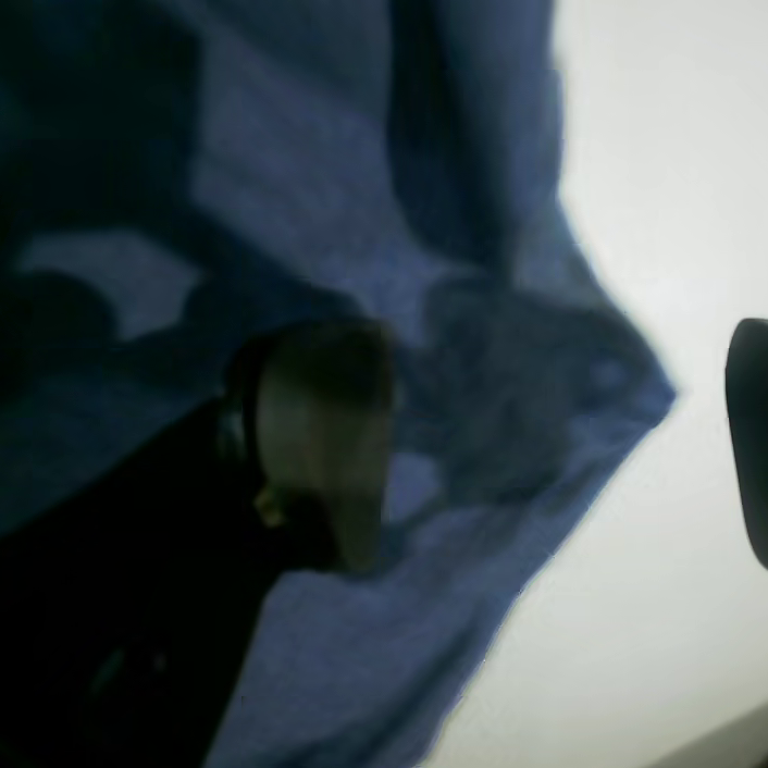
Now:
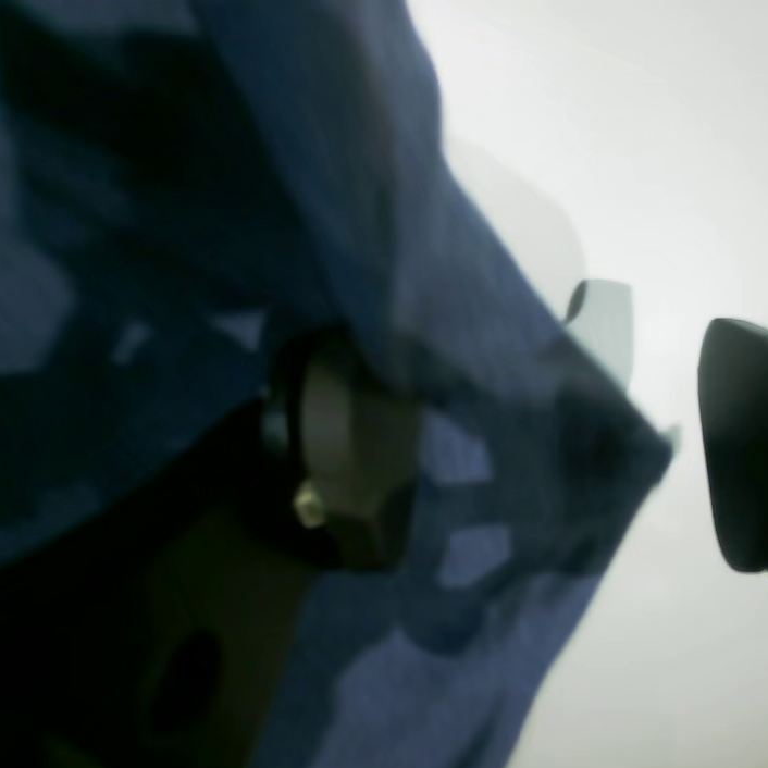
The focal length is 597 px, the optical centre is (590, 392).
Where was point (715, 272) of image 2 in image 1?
[723, 233]
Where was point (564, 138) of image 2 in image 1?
[633, 86]
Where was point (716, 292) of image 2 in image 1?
[720, 251]
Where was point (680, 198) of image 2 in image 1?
[710, 161]
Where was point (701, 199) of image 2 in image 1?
[725, 166]
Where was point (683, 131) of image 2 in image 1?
[724, 103]
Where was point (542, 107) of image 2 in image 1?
[622, 54]
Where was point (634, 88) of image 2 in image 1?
[695, 56]
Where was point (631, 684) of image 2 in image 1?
[582, 605]
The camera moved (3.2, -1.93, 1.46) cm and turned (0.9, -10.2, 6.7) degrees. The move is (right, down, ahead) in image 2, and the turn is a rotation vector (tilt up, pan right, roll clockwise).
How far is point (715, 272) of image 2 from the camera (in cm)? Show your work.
In image 1: (723, 233)
Lens distortion: small
Without the rotation = (723, 233) rotated by (-0.9, 10.2, -6.7) degrees = (819, 213)
Parallax in x = 819 - 715 = 104 px
Pixels from centre = 819 - 590 = 229 px
Depth = (focal length * move right - pixels from centre * move ahead) / parallax = (597 * 3.2 - 229 * 1.46) / 104 = (1910.4 - 334.34) / 104 = 1576.06 / 104 = 15.2 cm
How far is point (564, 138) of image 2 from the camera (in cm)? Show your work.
In image 1: (633, 86)
Lens distortion: small
Without the rotation = (633, 86) rotated by (-0.9, 10.2, -6.7) degrees = (705, 81)
Parallax in x = 705 - 564 = 141 px
Pixels from centre = 705 - 590 = 115 px
Depth = (focal length * move right - pixels from centre * move ahead) / parallax = (597 * 3.2 - 115 * 1.46) / 141 = (1910.4 - 167.9) / 141 = 1742.5 / 141 = 12.4 cm
